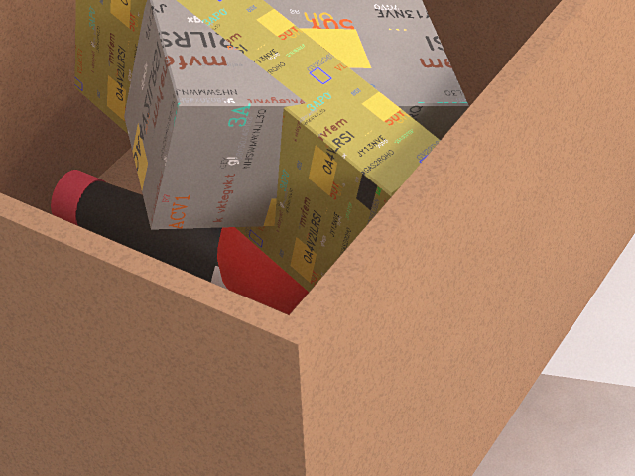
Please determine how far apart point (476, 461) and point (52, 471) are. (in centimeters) 20.5 cm
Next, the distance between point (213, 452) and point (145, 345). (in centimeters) 5.1 cm
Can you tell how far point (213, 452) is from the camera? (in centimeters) 54.3 cm
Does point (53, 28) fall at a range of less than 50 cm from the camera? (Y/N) N
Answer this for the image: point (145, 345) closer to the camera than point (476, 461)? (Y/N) Y
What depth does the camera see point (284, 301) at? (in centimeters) 66.7 cm
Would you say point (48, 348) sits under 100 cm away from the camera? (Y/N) Y
